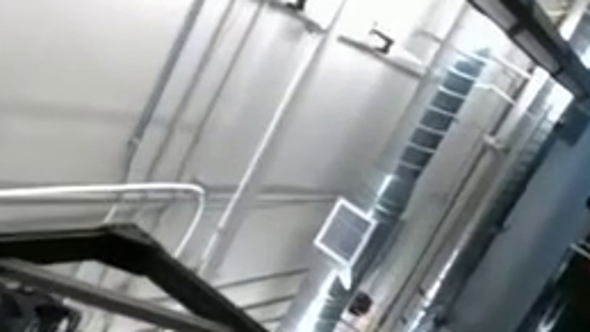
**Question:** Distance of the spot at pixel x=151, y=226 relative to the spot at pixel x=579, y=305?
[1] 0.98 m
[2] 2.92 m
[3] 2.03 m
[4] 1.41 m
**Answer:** 2

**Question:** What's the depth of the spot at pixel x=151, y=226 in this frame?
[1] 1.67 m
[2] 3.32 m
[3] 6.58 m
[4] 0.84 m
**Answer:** 2

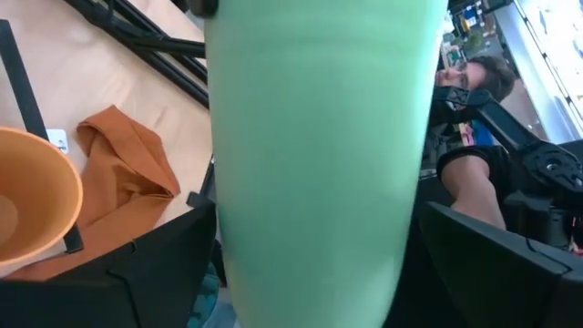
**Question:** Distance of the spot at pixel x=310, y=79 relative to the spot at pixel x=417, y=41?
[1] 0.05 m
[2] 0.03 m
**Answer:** 2

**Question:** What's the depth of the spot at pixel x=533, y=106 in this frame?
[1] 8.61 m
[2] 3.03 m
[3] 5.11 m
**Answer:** 2

